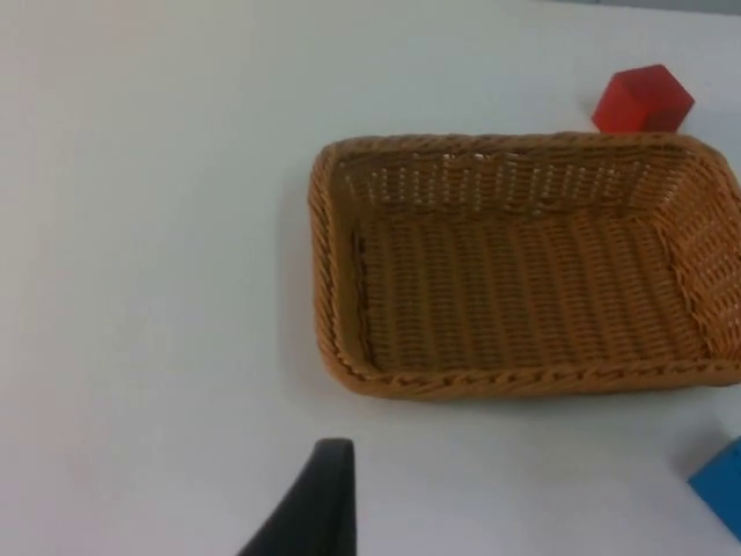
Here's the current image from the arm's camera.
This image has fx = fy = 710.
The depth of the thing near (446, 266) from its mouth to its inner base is 0.054 meters.
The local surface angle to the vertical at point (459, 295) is 89 deg.
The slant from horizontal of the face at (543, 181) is 71 deg.
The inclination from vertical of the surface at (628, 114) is 1 deg.
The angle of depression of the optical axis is 54 deg.
